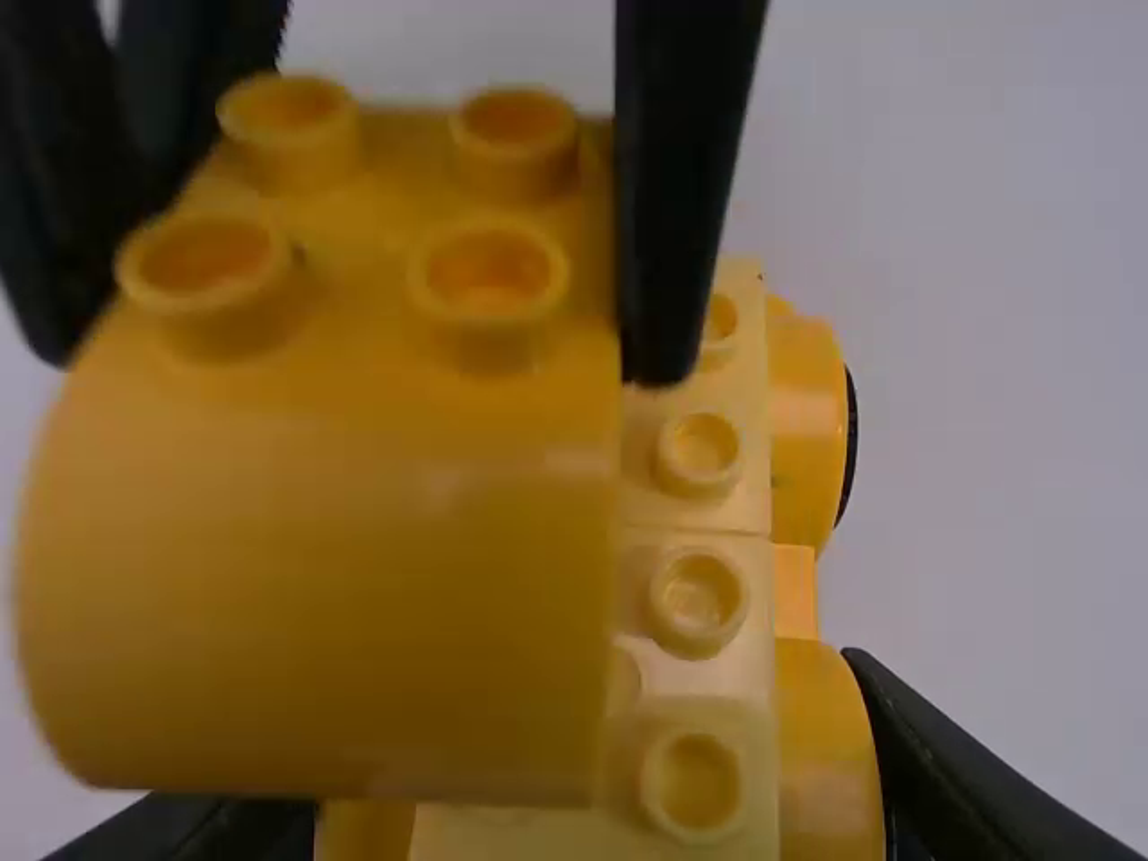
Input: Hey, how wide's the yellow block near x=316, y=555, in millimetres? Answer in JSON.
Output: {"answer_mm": 30}
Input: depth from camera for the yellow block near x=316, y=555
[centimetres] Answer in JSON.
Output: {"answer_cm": 3.6}
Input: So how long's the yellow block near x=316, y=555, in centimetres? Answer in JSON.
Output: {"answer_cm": 4.8}
